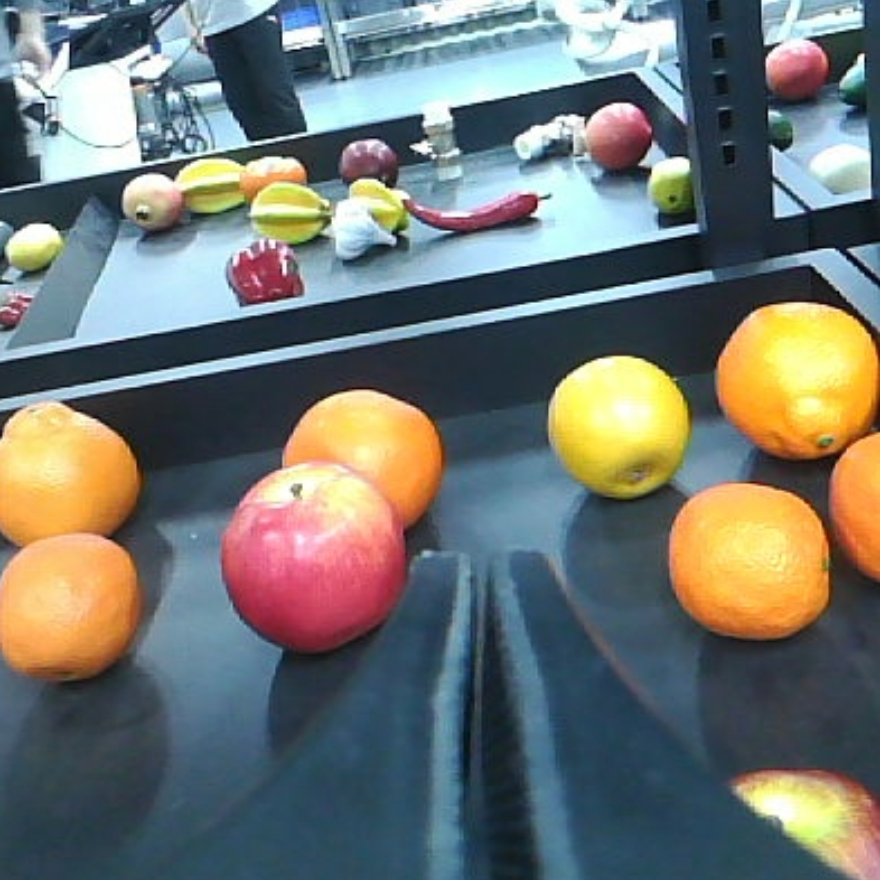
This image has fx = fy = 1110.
Is `depth(the yellow round fruit at column 619, row 415) - depth(the dark red apple)` negative or positive? -> Positive.
Comparing closeness to the camera, which of these claims is accurate: the dark red apple is nearer or the yellow round fruit at column 619, row 415 is nearer? -> The dark red apple is nearer.
If the gripper were lined up over the yellow round fruit at column 619, row 415 but meant to reach the dark red apple, which way should it shift in the image, left or right? -> Right.
Nudge the yellow round fruit at column 619, row 415 a little rightward in the picture: are the dark red apple and the yellow round fruit at column 619, row 415 then closer together or further apart? -> Closer together.
